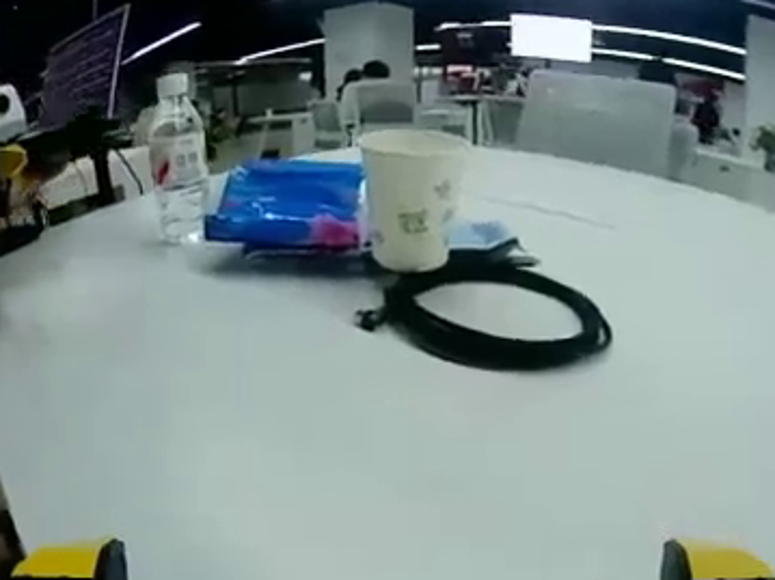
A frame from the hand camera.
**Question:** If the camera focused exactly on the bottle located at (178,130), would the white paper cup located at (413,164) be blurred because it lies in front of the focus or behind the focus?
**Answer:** in front of the focus

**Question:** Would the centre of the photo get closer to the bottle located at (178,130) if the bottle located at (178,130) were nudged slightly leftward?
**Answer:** no

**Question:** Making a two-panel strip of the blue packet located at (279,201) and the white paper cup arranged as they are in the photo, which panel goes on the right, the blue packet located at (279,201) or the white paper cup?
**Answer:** the white paper cup

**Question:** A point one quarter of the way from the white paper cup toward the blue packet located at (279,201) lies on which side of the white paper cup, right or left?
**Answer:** left

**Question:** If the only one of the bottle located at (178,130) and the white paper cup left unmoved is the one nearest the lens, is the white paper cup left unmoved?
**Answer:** yes

